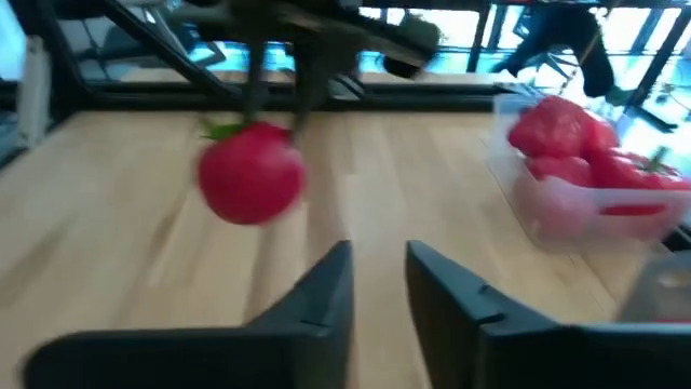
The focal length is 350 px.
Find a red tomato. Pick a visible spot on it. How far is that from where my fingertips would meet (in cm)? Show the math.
Where the fingertips would meet: pixel (386, 257), depth ≈ 10.9 cm
Red tomato: pixel (251, 168), depth ≈ 19.8 cm
Forward = object depth − fingertip depth = 19.8 − 10.9 = 8.9 cm
Right of the fingertips ≈ -6.8 cm
Down from the fingertips ≈ -3.5 cm
Straight-line distance = √(forward² + right² + down²) = √(8.9² + (-6.8)² + (-3.5)²) = 11.7 cm
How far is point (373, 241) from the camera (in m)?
0.344
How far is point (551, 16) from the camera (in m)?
2.570
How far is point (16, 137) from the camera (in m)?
0.449
